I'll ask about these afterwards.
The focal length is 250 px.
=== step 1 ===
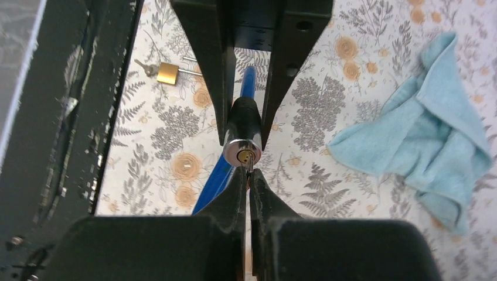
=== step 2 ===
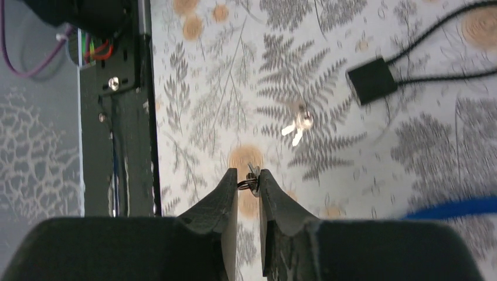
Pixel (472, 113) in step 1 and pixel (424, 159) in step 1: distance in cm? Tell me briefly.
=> Best guess: 12 cm.
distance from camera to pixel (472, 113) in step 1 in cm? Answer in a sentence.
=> Its depth is about 40 cm.
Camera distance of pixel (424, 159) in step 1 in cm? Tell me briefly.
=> 37 cm or so.
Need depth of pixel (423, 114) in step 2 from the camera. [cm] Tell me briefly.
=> 21 cm, roughly.
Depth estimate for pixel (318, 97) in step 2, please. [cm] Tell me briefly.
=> Around 24 cm.
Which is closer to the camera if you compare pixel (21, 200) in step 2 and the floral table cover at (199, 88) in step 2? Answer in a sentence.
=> The nearer one is the floral table cover at (199, 88) in step 2.
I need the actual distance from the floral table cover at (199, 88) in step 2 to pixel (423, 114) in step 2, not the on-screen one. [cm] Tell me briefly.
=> 22 cm or so.
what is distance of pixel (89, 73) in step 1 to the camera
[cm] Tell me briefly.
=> Roughly 36 cm.
